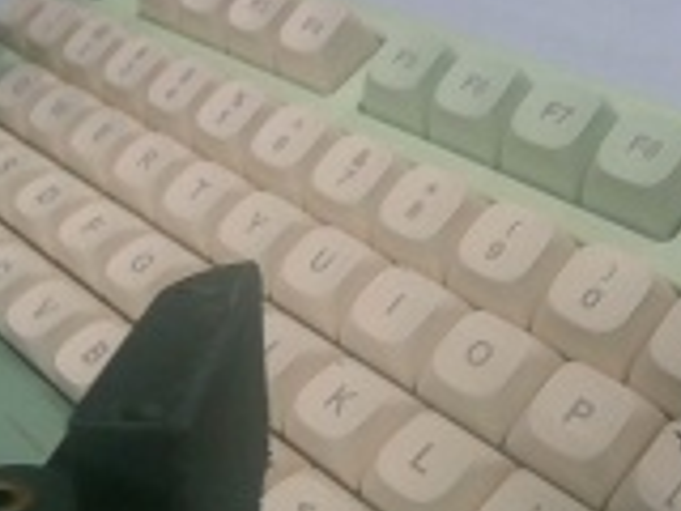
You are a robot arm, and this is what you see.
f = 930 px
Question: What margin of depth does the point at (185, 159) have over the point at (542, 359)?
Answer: My estimate is 59 mm.

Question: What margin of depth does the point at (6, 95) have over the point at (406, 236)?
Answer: My estimate is 76 mm.

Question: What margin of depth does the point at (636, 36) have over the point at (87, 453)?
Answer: My estimate is 164 mm.

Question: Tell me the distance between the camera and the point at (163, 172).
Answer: Estimated at 200 mm.

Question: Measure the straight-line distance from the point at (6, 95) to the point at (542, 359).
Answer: roughly 160 mm

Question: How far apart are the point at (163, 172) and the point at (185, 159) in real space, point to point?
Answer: My estimate is 5 mm.

